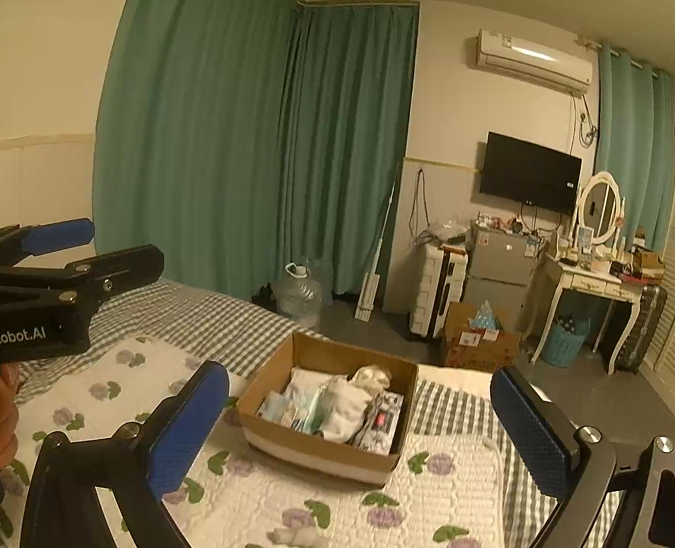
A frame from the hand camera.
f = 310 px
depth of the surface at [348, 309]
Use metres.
2.38 m

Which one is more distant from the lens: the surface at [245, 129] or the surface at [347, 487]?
the surface at [245, 129]

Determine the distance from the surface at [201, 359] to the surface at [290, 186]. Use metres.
1.94 m

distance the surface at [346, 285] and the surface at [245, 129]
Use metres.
1.38 m

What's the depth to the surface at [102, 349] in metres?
0.52 m

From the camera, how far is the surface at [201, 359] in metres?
0.57 m

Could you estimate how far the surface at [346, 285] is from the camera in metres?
2.46 m

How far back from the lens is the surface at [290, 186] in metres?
2.31 m

